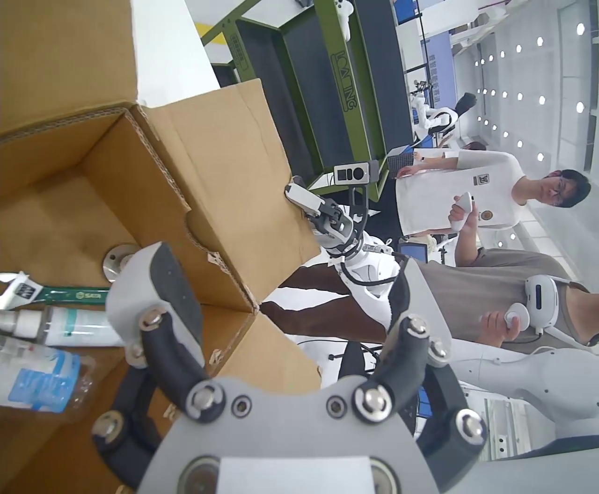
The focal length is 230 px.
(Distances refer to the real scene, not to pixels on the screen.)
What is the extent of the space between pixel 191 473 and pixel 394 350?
6.7 cm

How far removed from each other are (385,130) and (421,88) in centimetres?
228.3

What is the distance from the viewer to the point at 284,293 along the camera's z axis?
1.603 metres

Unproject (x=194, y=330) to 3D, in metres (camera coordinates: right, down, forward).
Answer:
(-0.041, 0.034, 0.093)

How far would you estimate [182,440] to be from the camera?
54mm

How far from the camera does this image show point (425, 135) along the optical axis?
272.2 centimetres

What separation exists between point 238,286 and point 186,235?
0.080 m

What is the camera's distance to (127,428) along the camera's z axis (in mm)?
61

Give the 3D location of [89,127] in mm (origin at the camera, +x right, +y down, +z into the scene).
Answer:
(-155, -95, 160)

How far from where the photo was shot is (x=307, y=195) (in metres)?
0.289

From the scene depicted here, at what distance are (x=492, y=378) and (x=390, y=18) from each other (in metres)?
1.368

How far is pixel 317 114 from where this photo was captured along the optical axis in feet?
3.548

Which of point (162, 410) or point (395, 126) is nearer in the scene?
point (162, 410)

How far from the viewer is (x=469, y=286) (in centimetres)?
73.2

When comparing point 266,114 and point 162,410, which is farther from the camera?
point 266,114

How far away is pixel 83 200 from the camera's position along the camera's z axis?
25.8cm

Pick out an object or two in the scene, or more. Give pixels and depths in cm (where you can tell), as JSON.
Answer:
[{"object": "clear plastic bottle", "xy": [38, 378]}, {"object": "metal wrench", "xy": [70, 294], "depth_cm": 23.7}]

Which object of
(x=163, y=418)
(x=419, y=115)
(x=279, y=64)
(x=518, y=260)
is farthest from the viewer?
(x=419, y=115)
